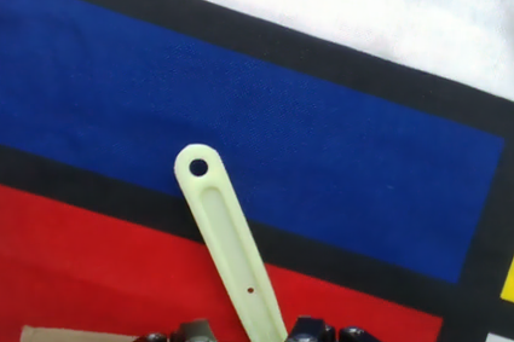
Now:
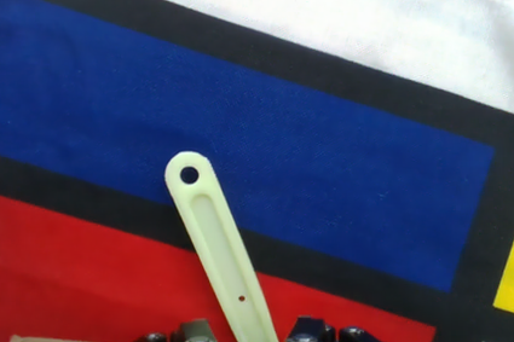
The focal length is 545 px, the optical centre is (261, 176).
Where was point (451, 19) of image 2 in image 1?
[463, 9]
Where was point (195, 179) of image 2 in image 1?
[204, 171]
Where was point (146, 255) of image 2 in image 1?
[156, 246]
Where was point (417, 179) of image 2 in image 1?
[426, 171]
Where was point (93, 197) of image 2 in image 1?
[102, 189]
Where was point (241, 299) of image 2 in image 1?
[250, 291]
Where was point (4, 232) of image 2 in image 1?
[14, 223]
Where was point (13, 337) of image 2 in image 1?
[25, 328]
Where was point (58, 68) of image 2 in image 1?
[66, 59]
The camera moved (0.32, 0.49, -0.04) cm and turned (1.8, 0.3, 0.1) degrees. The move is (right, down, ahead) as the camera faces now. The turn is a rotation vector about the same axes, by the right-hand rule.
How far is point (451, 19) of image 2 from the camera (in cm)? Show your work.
In image 1: (463, 9)
Lens distortion: small
Corrected for the turn = (463, 9) rotated by (-1.8, -0.3, -0.1) degrees = (458, 28)
Shift in y = 28 - 19 = 9 px, too small to triangulate
Depth ≈ 29.2 cm
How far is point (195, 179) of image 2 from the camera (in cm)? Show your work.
In image 1: (204, 171)
Lens distortion: small
Corrected for the turn = (204, 171) rotated by (-1.8, -0.3, -0.1) degrees = (201, 188)
Shift in y = 188 - 179 = 9 px, too small to triangulate
Depth ≈ 28.4 cm
